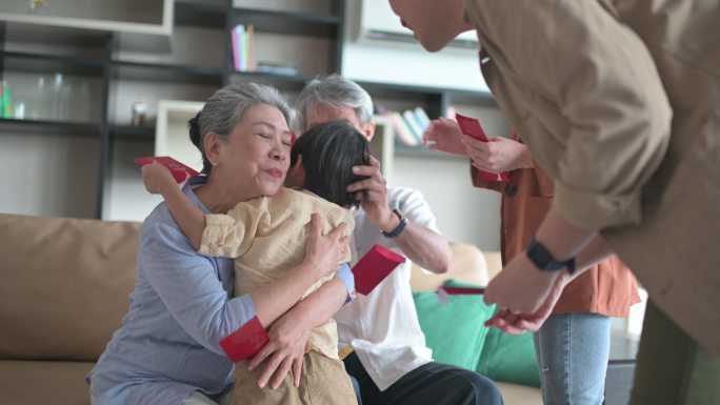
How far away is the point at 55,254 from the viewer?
2354mm

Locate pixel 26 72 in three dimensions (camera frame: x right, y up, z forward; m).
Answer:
(-1.77, 0.69, 4.11)

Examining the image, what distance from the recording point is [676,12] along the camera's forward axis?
87 centimetres

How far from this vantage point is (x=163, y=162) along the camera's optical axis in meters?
1.69

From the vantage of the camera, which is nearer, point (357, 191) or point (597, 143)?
point (597, 143)

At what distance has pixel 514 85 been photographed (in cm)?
96

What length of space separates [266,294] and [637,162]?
0.85 meters

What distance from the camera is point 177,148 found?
4.09 meters

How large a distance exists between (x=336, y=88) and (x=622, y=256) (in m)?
1.43

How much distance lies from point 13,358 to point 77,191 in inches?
79.0

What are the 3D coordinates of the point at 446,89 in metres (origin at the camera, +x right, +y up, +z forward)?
(0.48, 0.63, 4.32)

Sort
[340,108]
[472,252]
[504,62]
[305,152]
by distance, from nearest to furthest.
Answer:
[504,62] → [305,152] → [340,108] → [472,252]

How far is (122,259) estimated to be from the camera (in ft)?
7.85

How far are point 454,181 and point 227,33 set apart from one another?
5.25ft

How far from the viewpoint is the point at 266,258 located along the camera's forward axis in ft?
5.07

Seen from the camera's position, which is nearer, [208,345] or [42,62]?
[208,345]

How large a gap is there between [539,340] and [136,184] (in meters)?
3.03

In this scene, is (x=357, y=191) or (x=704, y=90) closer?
(x=704, y=90)

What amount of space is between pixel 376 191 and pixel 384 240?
0.29m

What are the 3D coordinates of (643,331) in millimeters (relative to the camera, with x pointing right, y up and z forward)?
(372, -170, 1017)

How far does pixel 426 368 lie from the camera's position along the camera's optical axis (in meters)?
1.92

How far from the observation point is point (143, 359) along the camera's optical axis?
5.24ft

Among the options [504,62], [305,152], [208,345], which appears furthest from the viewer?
[305,152]
